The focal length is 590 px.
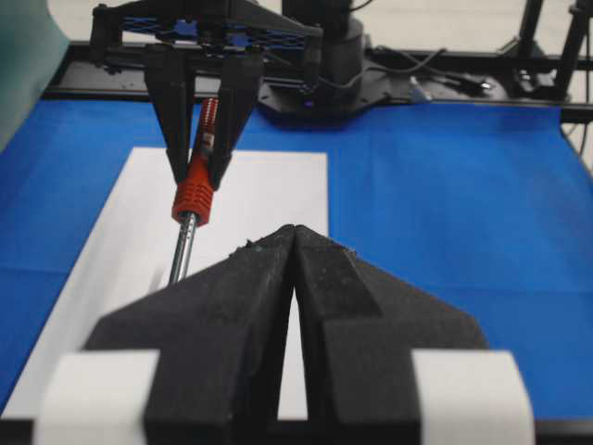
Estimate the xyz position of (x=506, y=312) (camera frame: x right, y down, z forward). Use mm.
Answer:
(179, 76, 478)

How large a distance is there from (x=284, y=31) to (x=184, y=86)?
6.9cm

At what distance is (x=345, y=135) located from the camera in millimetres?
705

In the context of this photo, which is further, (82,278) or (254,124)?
(254,124)

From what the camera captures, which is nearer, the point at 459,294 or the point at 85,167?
the point at 459,294

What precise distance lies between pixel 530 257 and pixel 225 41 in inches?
13.52

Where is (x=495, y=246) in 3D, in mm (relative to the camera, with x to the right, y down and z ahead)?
(193, 25, 545)

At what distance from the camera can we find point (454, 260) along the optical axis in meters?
0.53

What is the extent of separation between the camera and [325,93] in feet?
2.39

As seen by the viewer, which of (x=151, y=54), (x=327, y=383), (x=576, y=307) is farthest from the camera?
(x=576, y=307)

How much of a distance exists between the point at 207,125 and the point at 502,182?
1.288 ft

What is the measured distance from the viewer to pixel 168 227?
0.55 meters

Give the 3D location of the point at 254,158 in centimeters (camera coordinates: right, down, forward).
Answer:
(-3.5, -6.6, 65.6)

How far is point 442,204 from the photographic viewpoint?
0.60 metres

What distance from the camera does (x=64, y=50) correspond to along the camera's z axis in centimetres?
86.6

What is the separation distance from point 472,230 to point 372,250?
0.345ft

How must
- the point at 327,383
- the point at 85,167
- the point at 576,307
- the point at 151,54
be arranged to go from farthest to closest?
the point at 85,167
the point at 576,307
the point at 151,54
the point at 327,383

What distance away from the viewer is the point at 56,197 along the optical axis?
1.959ft

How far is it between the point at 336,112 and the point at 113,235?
317 millimetres

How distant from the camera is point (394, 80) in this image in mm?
808

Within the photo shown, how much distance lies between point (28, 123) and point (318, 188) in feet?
1.22

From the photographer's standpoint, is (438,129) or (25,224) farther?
(438,129)

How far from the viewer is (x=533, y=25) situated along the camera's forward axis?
2.708ft
